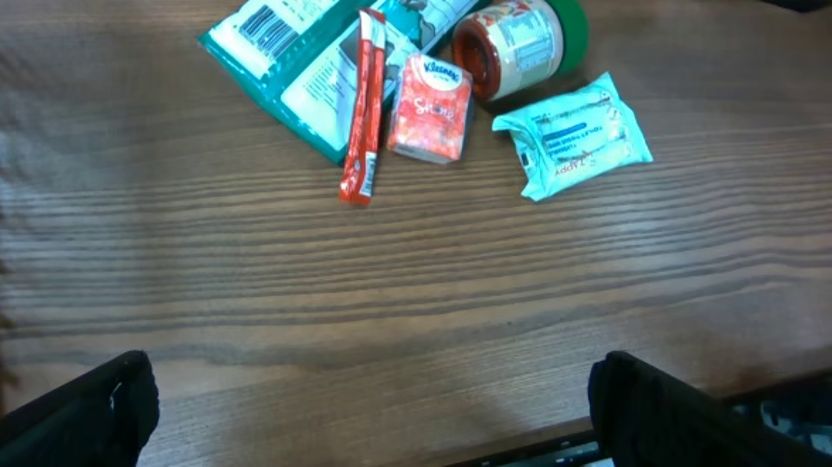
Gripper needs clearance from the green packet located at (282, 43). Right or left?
Right.
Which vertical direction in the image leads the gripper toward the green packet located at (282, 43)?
Up.
